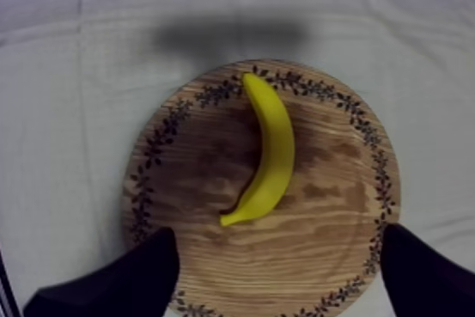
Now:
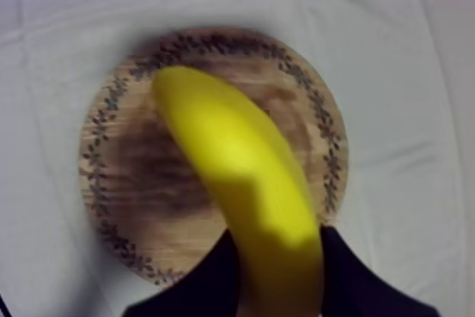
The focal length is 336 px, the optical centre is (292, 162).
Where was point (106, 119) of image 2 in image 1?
[162, 142]
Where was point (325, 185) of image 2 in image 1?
[371, 247]
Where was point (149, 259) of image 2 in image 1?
[182, 293]
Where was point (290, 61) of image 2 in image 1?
[362, 116]
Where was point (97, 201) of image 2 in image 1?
[137, 225]
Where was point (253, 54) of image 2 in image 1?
[327, 100]
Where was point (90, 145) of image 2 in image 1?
[140, 166]
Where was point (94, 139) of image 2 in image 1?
[146, 161]
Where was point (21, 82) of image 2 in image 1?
[71, 80]
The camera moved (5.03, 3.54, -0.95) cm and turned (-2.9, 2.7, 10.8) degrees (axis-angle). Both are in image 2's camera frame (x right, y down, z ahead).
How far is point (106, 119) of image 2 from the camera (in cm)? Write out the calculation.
In image 1: (162, 142)
Lens distortion: too large to triangulate
Estimated depth ≈ 30.5 cm
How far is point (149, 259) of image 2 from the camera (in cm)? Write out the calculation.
In image 1: (182, 293)
Lens distortion: too large to triangulate
Estimated depth ≈ 32.7 cm
